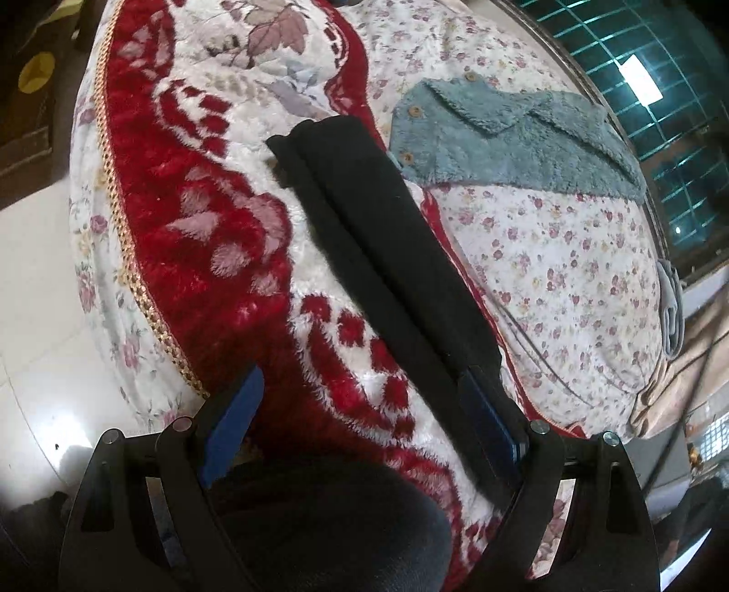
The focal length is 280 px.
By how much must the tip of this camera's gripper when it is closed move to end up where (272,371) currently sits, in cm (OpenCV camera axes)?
(-5.0, 0.7, 1.9)

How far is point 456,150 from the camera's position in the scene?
472mm

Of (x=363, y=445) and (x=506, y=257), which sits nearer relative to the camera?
(x=363, y=445)

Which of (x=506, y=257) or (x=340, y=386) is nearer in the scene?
(x=340, y=386)

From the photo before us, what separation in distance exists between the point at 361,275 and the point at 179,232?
121mm

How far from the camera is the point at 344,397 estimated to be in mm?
168

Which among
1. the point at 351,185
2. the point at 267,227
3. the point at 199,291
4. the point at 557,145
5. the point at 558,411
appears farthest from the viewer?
the point at 558,411

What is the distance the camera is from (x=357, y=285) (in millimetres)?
195

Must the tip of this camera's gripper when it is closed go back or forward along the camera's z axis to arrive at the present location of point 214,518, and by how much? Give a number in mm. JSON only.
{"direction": "back", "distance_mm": 91}

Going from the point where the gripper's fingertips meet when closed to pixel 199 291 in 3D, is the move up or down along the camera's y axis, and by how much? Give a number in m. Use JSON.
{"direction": "up", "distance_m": 0.038}

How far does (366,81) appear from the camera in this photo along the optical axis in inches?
18.07

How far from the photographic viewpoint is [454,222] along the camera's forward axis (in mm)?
524

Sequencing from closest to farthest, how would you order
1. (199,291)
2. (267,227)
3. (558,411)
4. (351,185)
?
(199,291)
(267,227)
(351,185)
(558,411)

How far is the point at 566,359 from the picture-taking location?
1.774 feet

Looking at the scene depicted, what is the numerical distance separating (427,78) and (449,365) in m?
0.598

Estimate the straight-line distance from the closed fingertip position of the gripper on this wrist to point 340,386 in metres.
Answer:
0.044

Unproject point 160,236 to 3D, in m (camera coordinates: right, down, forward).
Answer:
(-0.109, -0.033, 0.121)

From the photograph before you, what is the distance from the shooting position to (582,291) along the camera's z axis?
530 millimetres

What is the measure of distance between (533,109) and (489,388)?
65.4 centimetres

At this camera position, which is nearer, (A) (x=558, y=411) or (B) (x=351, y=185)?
(B) (x=351, y=185)

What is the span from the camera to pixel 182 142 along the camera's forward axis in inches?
5.87

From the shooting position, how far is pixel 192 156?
153mm

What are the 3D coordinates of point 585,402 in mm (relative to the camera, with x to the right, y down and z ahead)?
(613, 285, 545)

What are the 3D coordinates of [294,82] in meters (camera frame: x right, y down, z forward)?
(-0.103, -0.334, 0.332)

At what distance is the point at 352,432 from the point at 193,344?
4.34 inches

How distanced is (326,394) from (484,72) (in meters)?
0.728

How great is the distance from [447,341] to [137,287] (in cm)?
20.3
